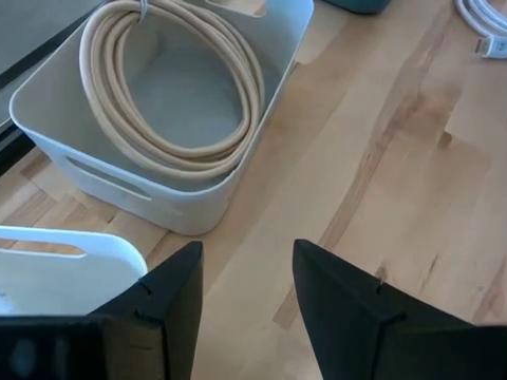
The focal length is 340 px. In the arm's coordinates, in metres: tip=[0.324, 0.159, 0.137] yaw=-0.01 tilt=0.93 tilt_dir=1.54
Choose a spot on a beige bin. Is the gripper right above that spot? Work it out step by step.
Beige bin: pixel (183, 201)
Spot straight below the gripper: (227, 335)
Error right in the picture: about -0.027 m
Error up in the picture: about 0.053 m
Picture right, in the arm's axes = (cos(yaw), sin(yaw)) = (cos(-0.01), sin(-0.01)) = (1.000, -0.010)
Picture up, in the arm's axes = (-sin(yaw), cos(yaw)) = (0.010, 1.000)
Move = error right * picture right + error up * picture up = -0.027 * (1.000, -0.010) + 0.053 * (0.010, 1.000) = (-0.026, 0.053) m
Target = tip + move = (0.324, 0.159) + (-0.026, 0.053) = (0.298, 0.212) m
Length of the move = sqrt((-0.026)^2 + 0.053^2) = 0.059 m
Lined up (within 0.02 m)? 0.059 >= 0.02, so no
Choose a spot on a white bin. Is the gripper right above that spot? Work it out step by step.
White bin: pixel (2, 259)
Spot straight below the gripper: (227, 335)
Error right in the picture: about -0.126 m
Error up in the picture: about 0.028 m
Picture right, in the arm's axes = (cos(yaw), sin(yaw)) = (cos(-0.01), sin(-0.01)) = (1.000, -0.010)
Picture up, in the arm's axes = (-sin(yaw), cos(yaw)) = (0.010, 1.000)
Move = error right * picture right + error up * picture up = -0.126 * (1.000, -0.010) + 0.028 * (0.010, 1.000) = (-0.126, 0.029) m
Target = tip + move = (0.324, 0.159) + (-0.126, 0.029) = (0.198, 0.188) m
Length of the move = sqrt((-0.126)^2 + 0.029^2) = 0.129 m
Lined up (within 0.02 m)? 0.129 >= 0.02, so no
